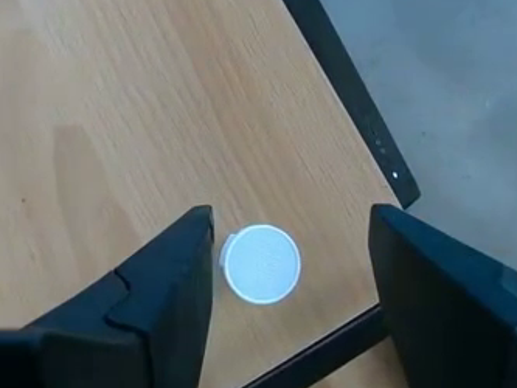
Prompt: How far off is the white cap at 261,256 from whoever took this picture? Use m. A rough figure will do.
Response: 0.17 meters

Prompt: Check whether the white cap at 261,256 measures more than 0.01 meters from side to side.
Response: yes

